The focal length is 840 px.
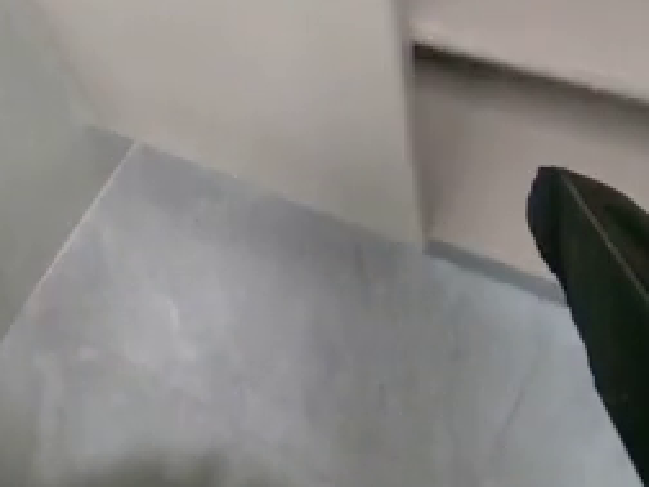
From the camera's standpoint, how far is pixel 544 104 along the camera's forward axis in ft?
2.947

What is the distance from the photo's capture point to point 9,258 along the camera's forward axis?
91.0 centimetres

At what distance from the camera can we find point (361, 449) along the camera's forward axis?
91.5 cm

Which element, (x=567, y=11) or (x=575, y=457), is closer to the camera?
(x=567, y=11)

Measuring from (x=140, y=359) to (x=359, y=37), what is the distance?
1.974 feet

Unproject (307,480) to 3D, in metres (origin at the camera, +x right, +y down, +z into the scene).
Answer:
(-0.021, 0.250, 0.913)

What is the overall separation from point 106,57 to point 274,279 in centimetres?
36.6

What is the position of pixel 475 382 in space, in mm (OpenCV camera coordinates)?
(148, 142, 918)

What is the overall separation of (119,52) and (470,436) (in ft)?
1.682

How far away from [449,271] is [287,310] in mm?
185

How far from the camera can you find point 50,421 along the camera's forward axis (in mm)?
1005

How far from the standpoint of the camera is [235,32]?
1.962 feet

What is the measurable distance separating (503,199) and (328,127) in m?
0.282

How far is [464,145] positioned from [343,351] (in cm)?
25.8

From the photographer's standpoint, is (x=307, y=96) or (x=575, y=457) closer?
(x=307, y=96)

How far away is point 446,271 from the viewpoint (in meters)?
0.969

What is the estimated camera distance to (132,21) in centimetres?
65.8

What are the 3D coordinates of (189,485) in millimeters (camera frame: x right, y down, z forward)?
(-152, 271, 940)

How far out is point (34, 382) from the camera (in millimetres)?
1028

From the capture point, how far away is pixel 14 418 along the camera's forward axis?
3.334ft

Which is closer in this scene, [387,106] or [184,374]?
[387,106]
